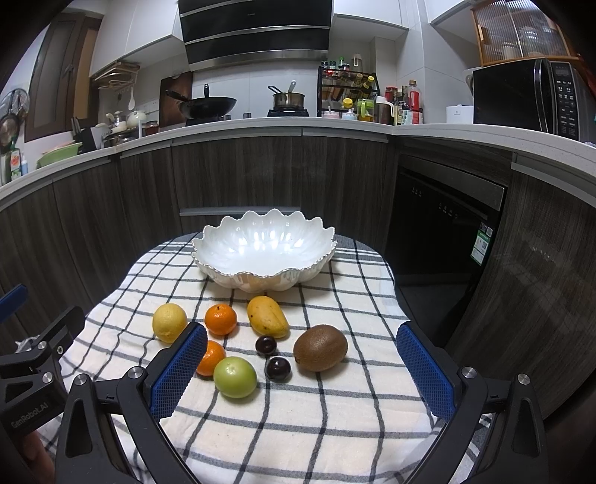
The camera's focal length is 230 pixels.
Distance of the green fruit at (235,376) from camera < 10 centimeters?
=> No.
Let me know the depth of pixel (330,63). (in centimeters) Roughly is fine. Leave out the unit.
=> 99
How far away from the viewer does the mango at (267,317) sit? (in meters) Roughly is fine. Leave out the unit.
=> 0.30
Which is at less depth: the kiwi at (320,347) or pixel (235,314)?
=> kiwi at (320,347)
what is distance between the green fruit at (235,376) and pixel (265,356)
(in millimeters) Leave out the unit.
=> 73
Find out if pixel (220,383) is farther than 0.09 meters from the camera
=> Yes.
